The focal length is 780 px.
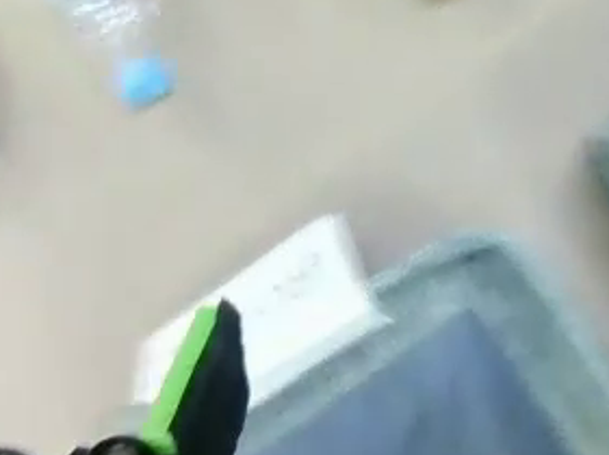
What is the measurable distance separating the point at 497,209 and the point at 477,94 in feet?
0.215

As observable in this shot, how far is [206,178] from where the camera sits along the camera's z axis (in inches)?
17.53

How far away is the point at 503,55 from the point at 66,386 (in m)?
0.319

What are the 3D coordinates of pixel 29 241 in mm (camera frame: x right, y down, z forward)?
(-172, 10, 469)

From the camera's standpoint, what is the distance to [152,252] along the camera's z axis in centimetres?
44.8

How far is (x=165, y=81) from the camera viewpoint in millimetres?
456

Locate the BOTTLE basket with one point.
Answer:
(512, 282)

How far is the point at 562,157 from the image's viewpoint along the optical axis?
1.325 feet

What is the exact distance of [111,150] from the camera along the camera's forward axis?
0.462m

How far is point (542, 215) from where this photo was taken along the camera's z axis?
1.316ft

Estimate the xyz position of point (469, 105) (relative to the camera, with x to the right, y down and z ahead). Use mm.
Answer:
(90, -67, 420)

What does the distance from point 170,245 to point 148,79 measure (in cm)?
10.0

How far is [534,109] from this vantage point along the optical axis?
0.411m

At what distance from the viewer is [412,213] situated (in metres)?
0.419
